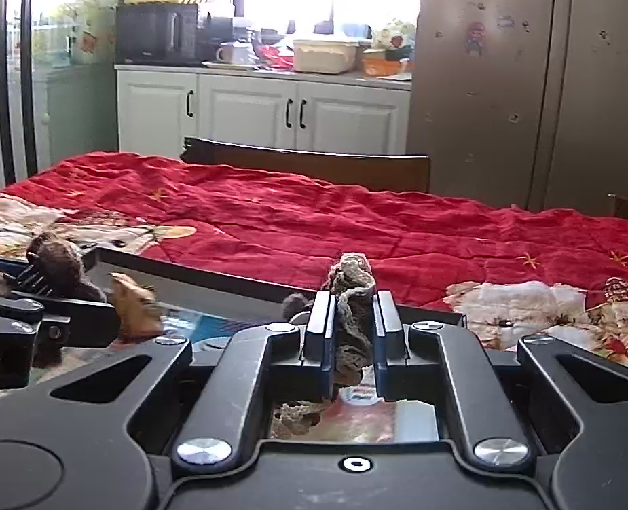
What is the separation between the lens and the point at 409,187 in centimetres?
83.5

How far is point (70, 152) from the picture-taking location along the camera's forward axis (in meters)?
2.117

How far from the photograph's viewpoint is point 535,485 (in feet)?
0.170

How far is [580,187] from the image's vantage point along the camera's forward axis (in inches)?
53.19

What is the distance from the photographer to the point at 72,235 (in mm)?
537

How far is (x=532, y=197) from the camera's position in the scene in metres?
1.411

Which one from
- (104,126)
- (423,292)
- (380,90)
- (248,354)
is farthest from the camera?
(104,126)

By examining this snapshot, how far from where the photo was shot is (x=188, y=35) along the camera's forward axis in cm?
192.4

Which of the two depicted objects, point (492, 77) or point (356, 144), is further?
point (356, 144)

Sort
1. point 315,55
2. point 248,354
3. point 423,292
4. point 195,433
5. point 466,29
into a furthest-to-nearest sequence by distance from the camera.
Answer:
point 315,55
point 466,29
point 423,292
point 248,354
point 195,433

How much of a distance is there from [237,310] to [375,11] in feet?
6.612

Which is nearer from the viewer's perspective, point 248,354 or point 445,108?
point 248,354

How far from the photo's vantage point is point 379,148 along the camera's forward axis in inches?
73.00

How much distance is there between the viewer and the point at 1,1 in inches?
58.13

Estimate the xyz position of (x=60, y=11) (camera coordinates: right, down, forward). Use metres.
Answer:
(-1.126, -0.998, 1.811)

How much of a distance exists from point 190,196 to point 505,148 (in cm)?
105.3

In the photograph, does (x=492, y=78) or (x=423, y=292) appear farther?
(x=492, y=78)

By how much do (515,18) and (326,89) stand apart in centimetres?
80.6

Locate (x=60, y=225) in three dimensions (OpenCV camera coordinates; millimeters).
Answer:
(-304, -27, 554)

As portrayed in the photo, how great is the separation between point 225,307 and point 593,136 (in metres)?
1.302

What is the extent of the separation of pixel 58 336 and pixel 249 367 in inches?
4.49

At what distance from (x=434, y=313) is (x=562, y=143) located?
1.202m

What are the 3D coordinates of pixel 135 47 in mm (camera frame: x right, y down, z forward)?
(-828, -909, 2056)
